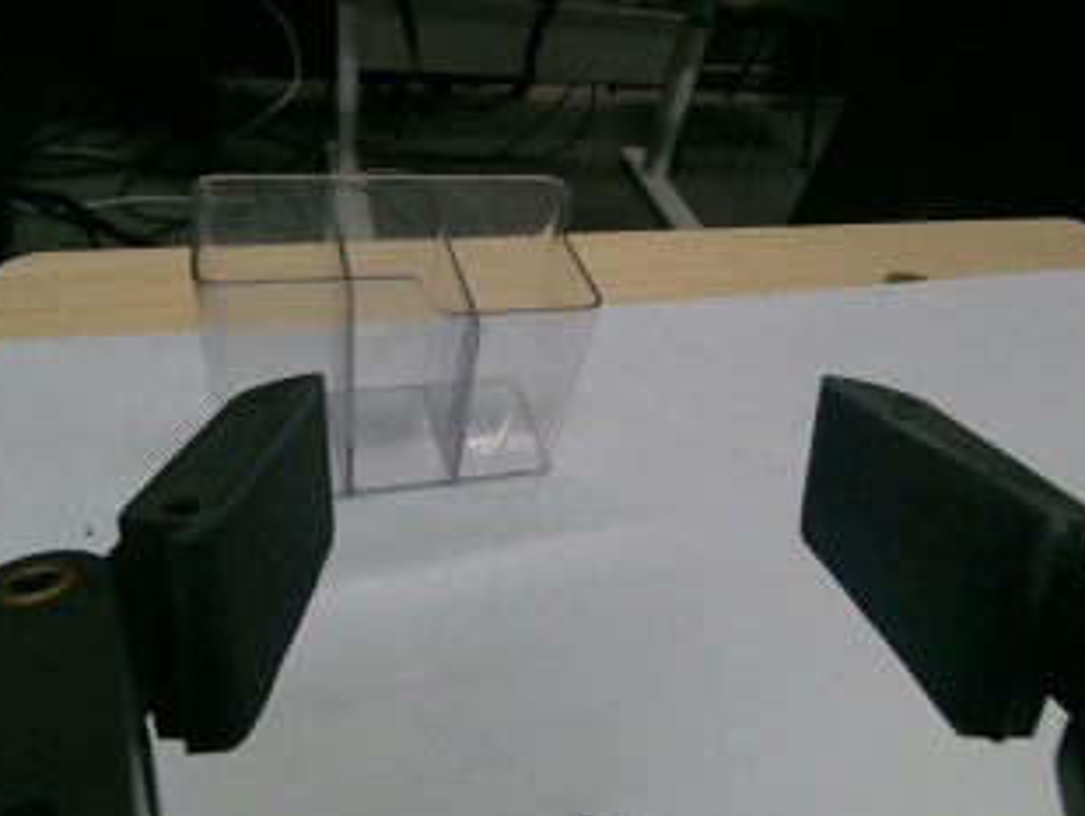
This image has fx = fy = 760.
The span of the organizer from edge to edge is 12 centimetres.
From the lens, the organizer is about 23 centimetres away.
